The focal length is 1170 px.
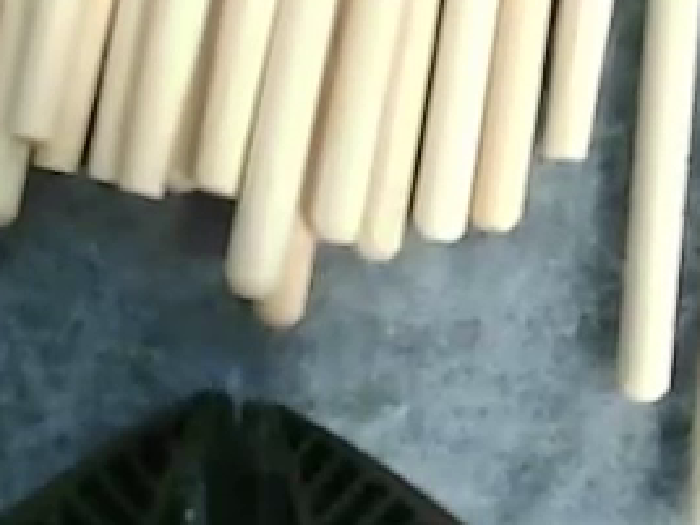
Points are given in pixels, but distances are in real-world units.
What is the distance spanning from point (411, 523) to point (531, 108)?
0.058m

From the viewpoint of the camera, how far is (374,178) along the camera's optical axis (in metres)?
0.137

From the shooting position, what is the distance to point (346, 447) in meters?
0.124

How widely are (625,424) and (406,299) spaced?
33 millimetres

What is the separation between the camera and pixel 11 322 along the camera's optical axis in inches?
5.49

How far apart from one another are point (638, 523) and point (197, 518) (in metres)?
0.064

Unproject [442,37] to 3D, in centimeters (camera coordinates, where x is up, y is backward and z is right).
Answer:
(2.7, -14.0, 1.1)

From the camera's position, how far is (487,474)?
15.1cm

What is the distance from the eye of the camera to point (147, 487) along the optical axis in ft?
0.378

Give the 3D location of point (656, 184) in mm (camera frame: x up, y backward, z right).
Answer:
(10, -148, 38)

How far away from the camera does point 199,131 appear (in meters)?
0.132

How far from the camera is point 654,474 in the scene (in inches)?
6.07

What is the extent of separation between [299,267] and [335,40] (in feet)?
0.088

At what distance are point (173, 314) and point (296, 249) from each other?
18 mm

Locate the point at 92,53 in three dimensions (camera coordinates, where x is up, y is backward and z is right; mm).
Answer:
(23, -130, -29)

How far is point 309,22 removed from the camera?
0.129 m

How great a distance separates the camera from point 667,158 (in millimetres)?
148
